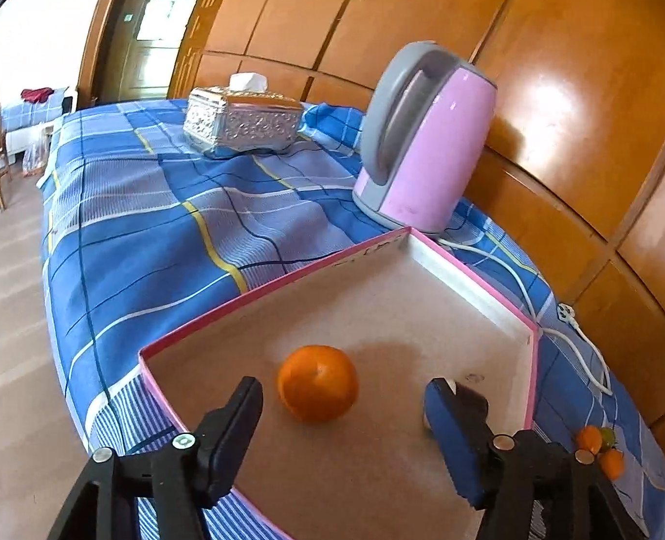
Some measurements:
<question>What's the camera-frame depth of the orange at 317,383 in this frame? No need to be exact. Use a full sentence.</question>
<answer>Along the camera's viewing axis, the orange at 317,383 is 0.13 m out.</answer>
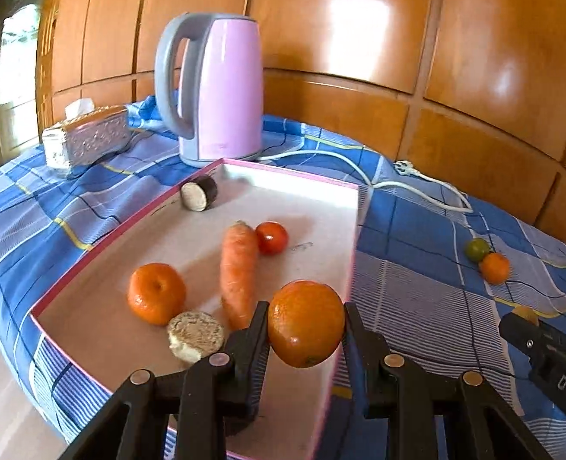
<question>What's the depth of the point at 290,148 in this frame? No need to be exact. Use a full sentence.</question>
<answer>Along the camera's viewing axis, the point at 290,148 is 0.50 m out.</answer>
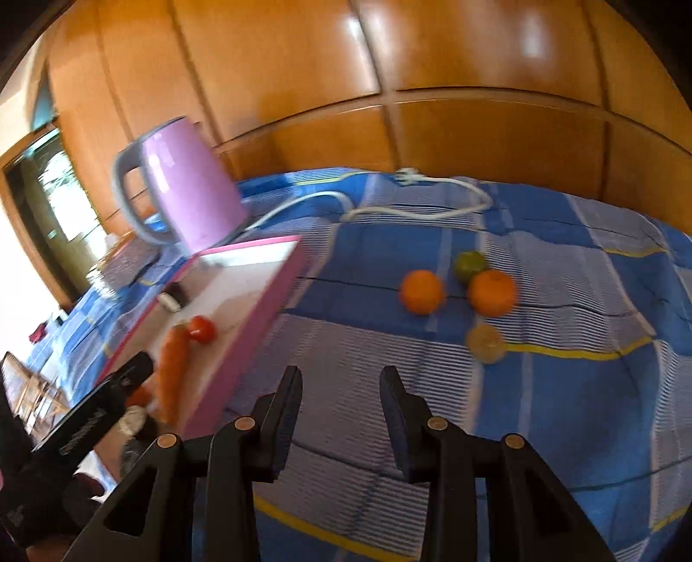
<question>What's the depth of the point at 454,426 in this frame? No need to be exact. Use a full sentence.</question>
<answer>Along the camera's viewing axis, the point at 454,426 is 0.07 m out.</answer>
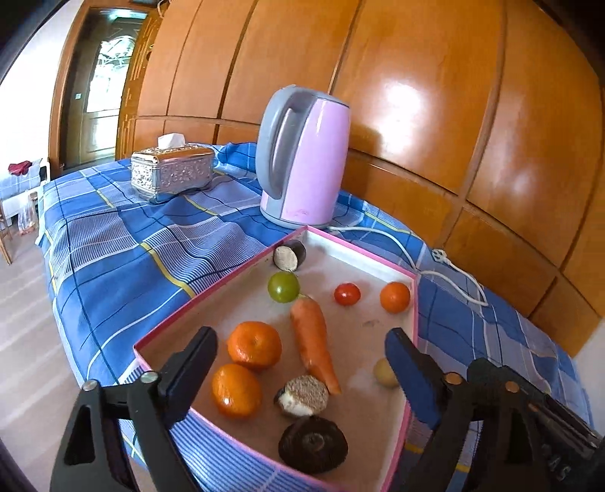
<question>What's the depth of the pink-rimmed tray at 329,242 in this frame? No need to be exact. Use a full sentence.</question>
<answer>Along the camera's viewing axis, the pink-rimmed tray at 329,242 is 0.36 m out.</answer>
